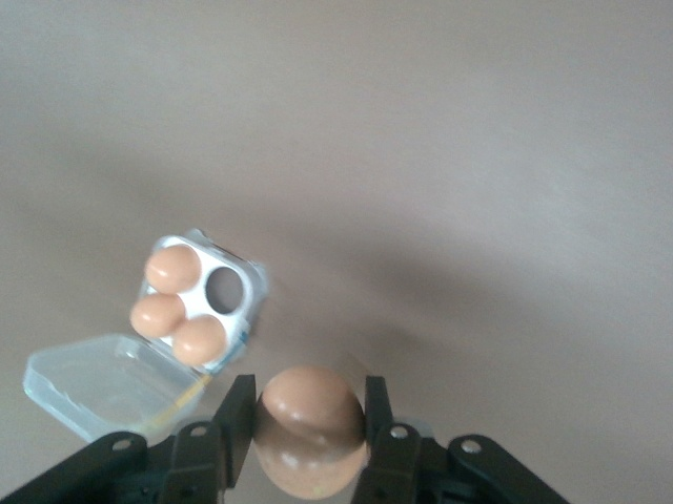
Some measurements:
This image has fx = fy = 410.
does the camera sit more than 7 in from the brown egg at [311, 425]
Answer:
No
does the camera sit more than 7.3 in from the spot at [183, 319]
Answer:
Yes
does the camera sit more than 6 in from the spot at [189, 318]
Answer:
Yes
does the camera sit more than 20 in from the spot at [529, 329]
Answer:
No
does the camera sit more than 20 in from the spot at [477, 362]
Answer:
No
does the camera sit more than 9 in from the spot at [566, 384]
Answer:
Yes
